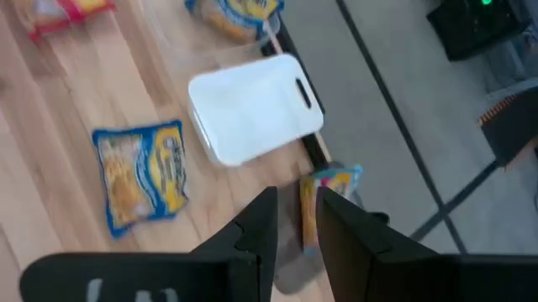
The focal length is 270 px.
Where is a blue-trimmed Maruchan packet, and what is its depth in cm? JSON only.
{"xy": [140, 152], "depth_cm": 37.6}
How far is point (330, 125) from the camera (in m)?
1.57
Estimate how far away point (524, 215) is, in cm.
219.2
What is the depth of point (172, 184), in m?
0.38
